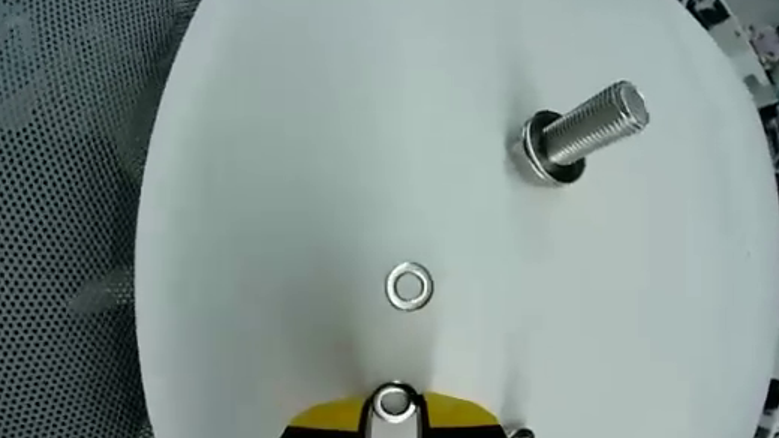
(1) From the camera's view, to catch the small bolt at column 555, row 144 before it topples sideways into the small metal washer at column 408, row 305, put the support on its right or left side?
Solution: Left.
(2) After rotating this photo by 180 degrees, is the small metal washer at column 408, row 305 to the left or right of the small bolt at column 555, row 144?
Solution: Right.
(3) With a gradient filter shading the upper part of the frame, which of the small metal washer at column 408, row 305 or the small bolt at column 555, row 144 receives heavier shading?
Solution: The small bolt.
